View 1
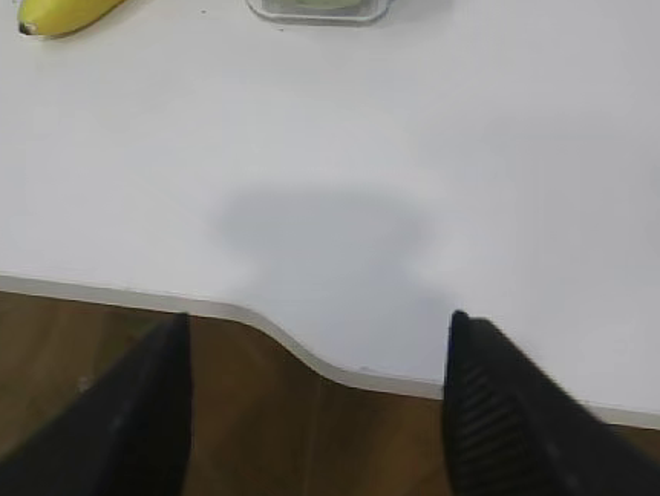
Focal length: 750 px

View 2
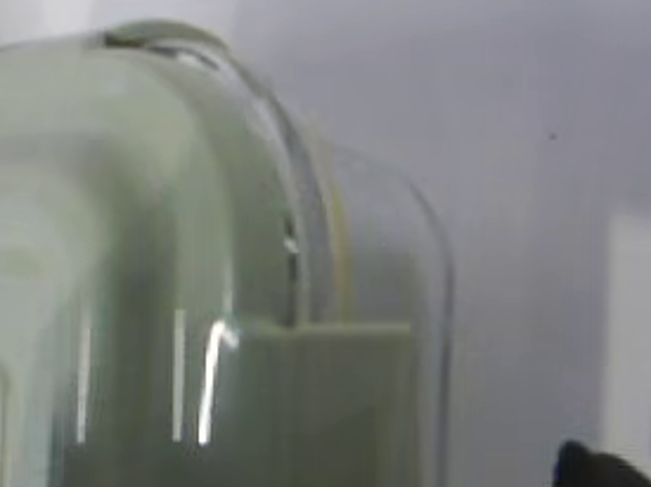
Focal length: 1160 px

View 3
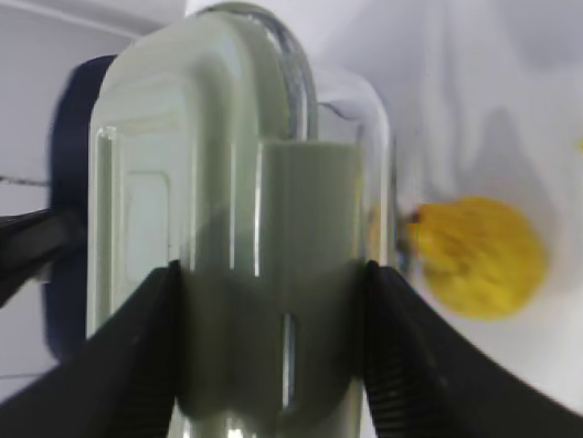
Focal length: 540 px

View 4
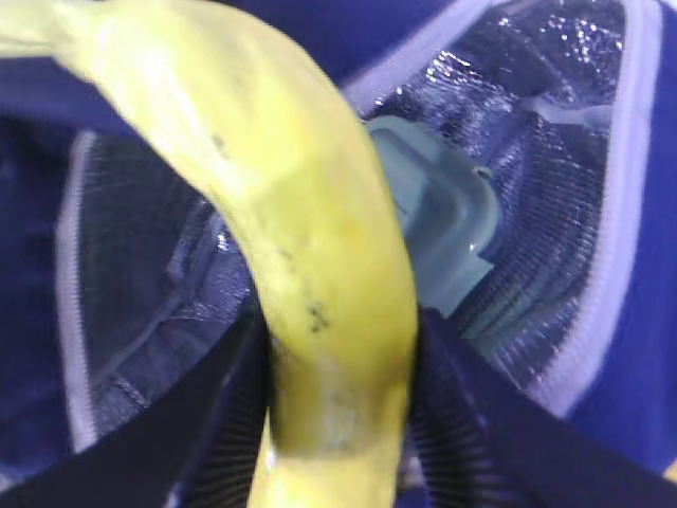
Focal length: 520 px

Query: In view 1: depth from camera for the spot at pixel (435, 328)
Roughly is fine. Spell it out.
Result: Thirty-four centimetres.
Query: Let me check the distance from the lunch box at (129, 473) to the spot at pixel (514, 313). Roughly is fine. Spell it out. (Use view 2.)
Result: Six centimetres.
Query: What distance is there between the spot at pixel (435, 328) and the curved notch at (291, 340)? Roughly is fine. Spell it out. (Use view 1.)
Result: Six centimetres.
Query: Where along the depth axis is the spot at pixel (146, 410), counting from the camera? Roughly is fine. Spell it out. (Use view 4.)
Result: Eight centimetres.
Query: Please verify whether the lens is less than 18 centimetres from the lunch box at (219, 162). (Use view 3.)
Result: Yep.
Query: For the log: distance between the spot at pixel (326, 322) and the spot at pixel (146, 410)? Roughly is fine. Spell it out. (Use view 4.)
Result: Three centimetres.
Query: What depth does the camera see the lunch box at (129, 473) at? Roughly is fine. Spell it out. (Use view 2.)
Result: Eleven centimetres.
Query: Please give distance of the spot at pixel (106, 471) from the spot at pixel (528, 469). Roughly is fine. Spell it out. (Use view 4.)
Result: Five centimetres.
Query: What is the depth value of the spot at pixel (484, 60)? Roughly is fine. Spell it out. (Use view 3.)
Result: Thirty-eight centimetres.
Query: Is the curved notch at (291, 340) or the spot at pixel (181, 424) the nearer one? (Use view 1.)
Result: The spot at pixel (181, 424).
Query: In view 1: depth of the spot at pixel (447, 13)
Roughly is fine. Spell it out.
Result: Forty-four centimetres.
